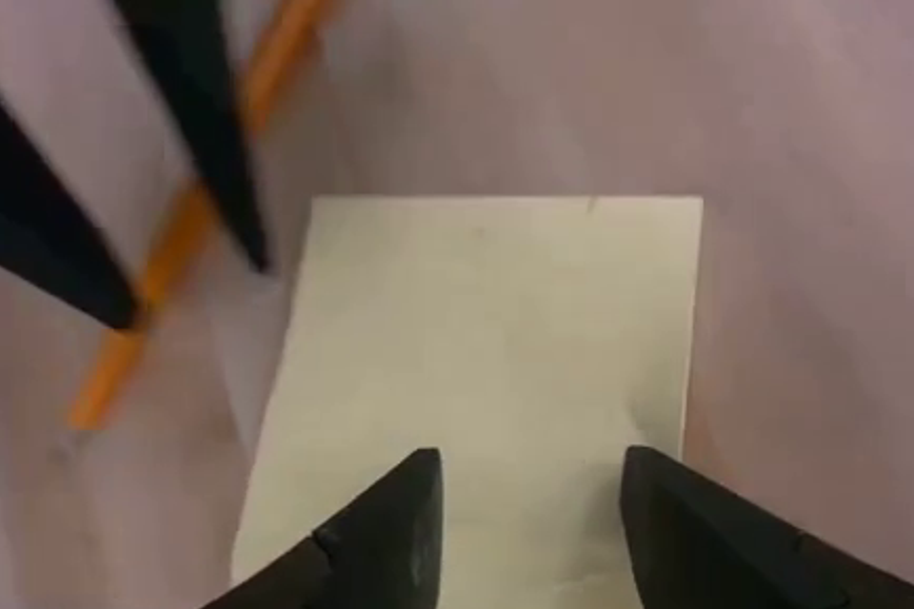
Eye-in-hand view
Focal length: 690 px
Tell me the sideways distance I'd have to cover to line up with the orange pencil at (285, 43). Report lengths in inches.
left by 2.1 in
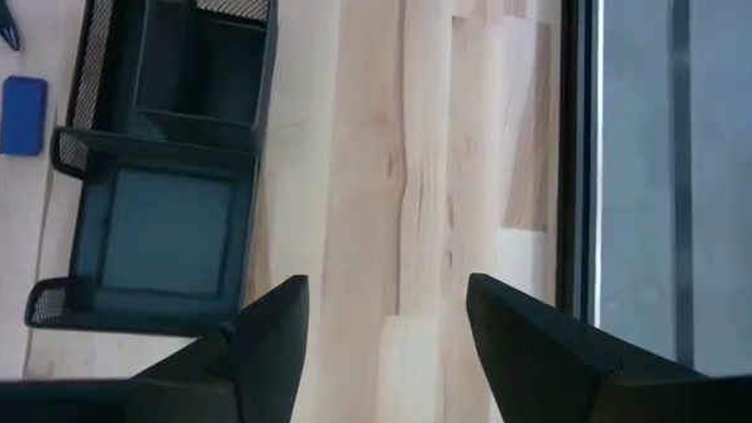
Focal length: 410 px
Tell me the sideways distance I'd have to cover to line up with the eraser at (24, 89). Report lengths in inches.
left by 8.4 in
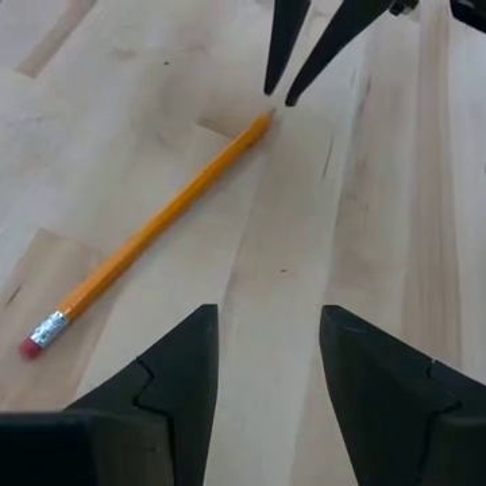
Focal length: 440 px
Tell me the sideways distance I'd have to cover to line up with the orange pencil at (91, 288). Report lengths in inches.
left by 2.7 in
